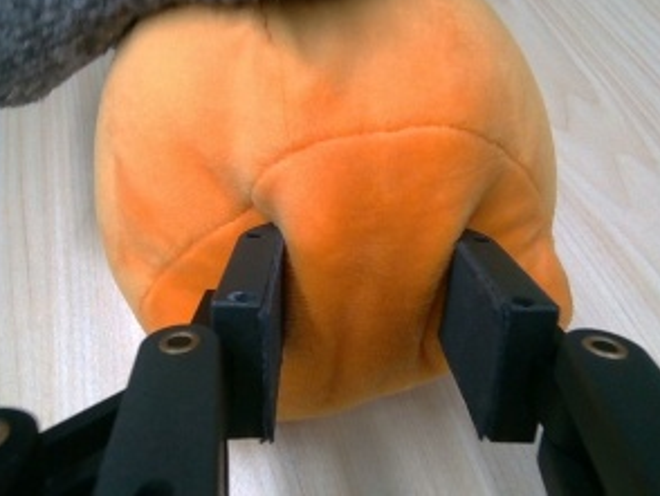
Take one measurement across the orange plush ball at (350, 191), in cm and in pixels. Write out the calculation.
Real span ≈ 9.4 cm
Endpoints: (104, 241), (553, 151)
Span in the image = √((553 - 104)² + (241 - 151)²) = 458 px
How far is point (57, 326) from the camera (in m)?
0.169
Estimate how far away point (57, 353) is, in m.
0.164
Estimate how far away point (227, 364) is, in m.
0.071
